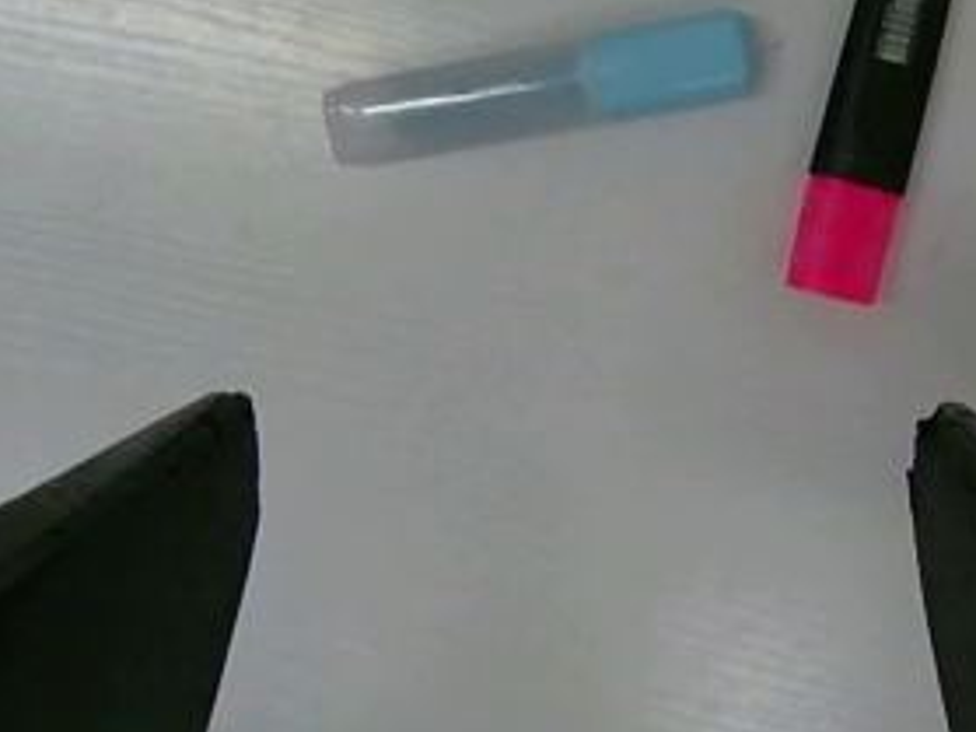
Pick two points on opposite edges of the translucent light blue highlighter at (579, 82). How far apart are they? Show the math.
Real span ≈ 12.0 cm
Opposite edges: (332, 129), (755, 49)
Span in pixels = sqrt((755 - 332)^2 + (129 - 49)^2) = 430 px
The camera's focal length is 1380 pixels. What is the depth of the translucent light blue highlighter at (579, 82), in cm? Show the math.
Distance = focal length * real span / span in pixels = 1380 * 12.0 / 430 = 38.5 cm
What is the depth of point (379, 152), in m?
0.390
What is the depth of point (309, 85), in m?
0.390
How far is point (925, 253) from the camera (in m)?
0.394
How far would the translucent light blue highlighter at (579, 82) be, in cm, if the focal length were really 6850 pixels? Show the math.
Distance = focal length * real span / span in pixels = 6850 * 12.0 / 430 = 191.2 cm
